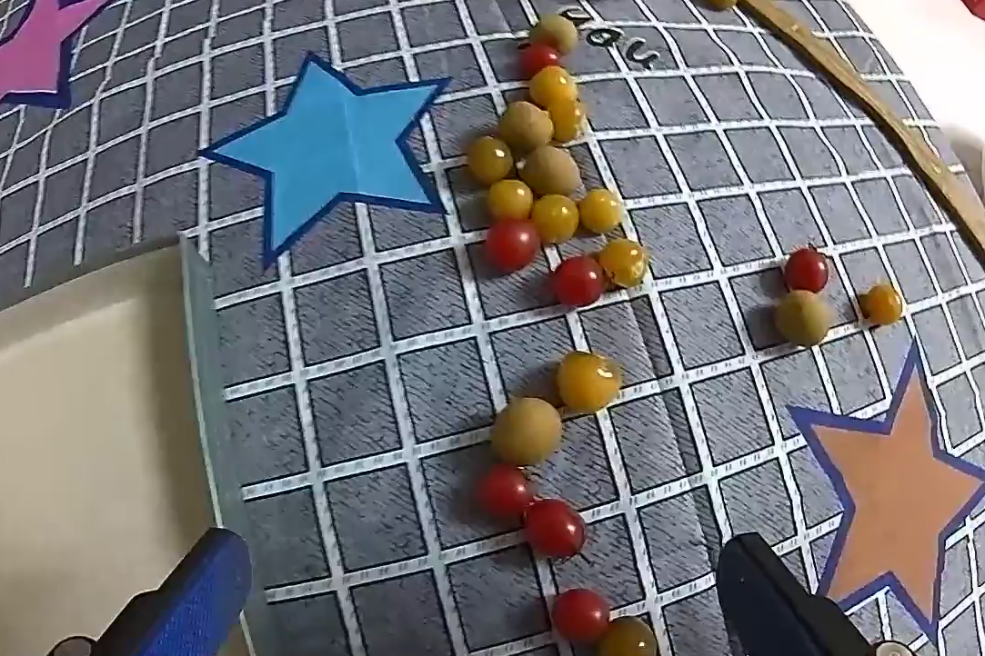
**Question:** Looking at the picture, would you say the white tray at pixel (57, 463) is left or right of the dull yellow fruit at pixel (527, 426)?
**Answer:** Left.

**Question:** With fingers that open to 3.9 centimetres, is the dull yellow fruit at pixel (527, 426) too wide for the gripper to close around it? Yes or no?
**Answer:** No.

